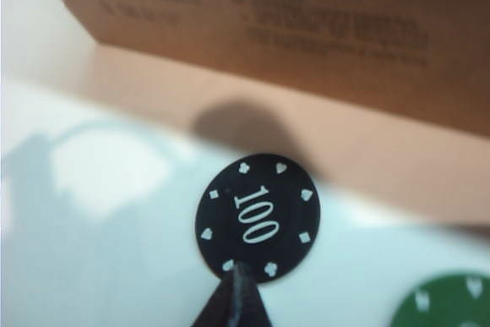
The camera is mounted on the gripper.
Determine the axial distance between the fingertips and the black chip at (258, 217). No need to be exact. approx. 2 cm
